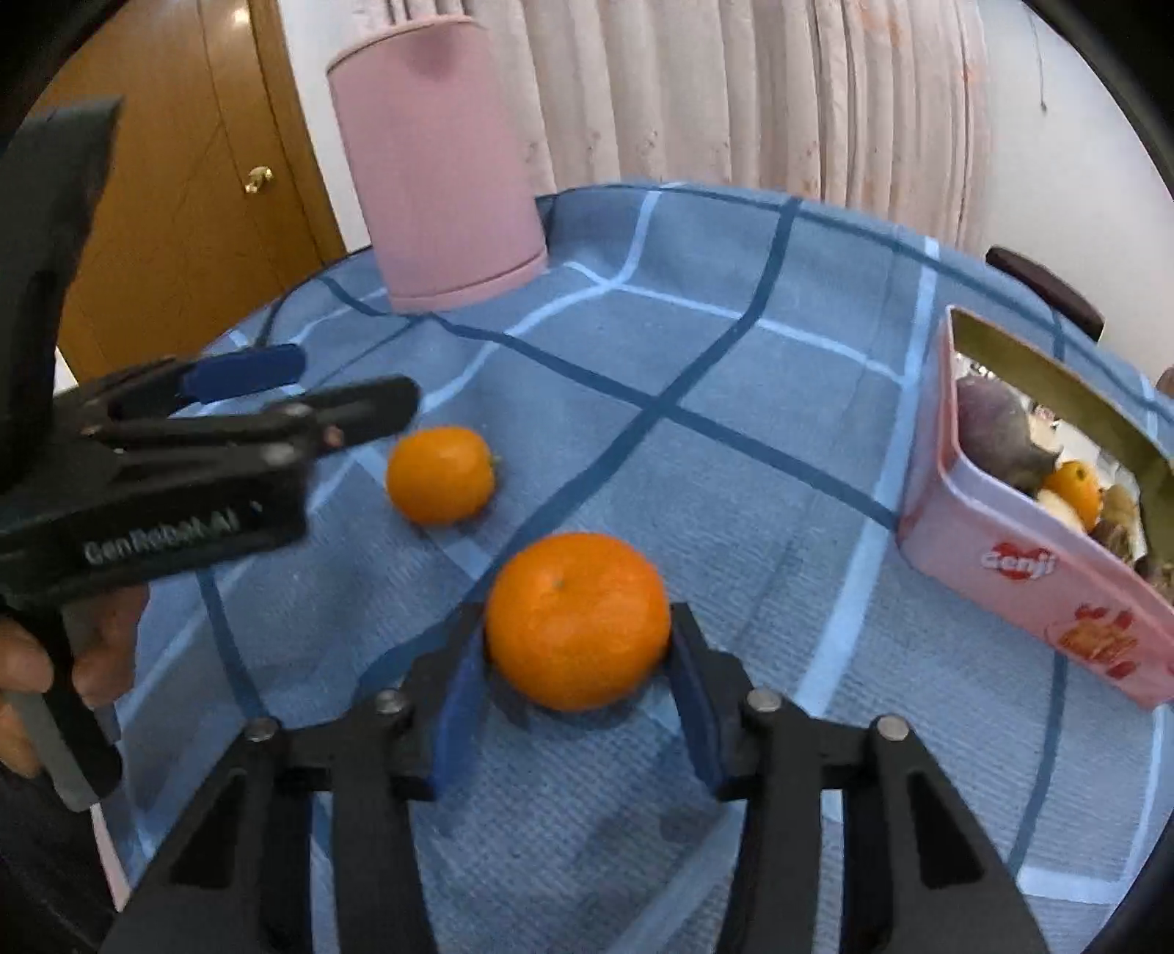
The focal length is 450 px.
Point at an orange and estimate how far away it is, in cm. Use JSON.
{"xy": [577, 614], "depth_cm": 9.8}
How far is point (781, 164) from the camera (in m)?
0.883
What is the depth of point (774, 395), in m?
0.190
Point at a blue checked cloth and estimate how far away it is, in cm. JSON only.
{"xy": [703, 385], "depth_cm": 20.0}
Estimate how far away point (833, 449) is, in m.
0.165
